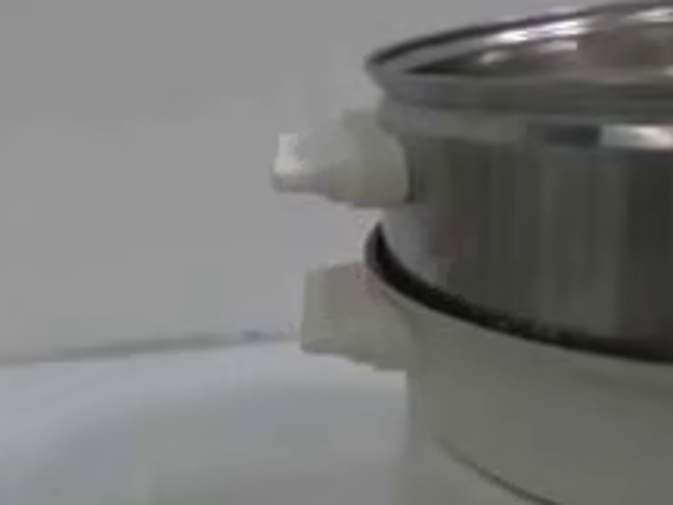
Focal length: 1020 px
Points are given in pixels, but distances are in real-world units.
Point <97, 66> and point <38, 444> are 0.260 metres apart.
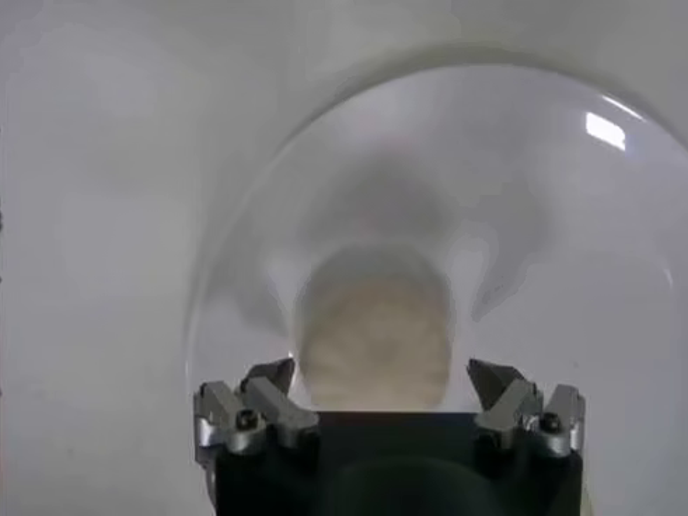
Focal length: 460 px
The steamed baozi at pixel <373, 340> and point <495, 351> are 0.071 metres apart.
